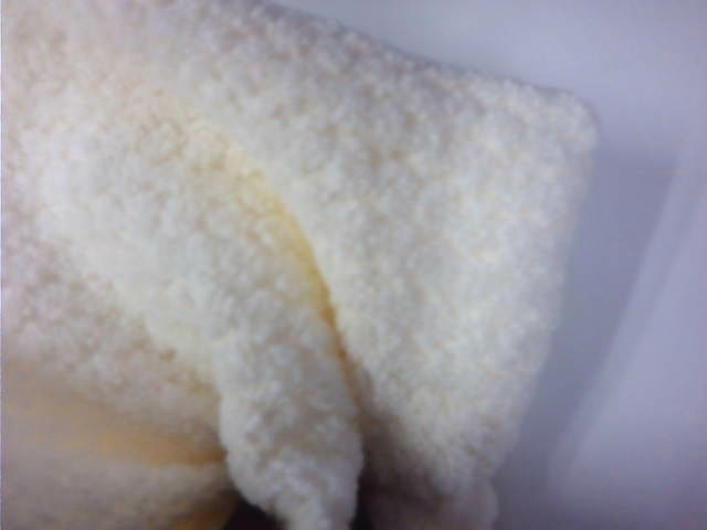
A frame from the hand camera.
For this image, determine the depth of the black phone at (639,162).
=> I don't see the black phone anywhere in the frame.
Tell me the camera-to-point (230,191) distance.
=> Somewhere near 8.9 cm.
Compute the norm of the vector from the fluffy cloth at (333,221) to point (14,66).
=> I get 6.7 cm.
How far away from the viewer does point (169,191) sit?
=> It's about 8.8 cm away.
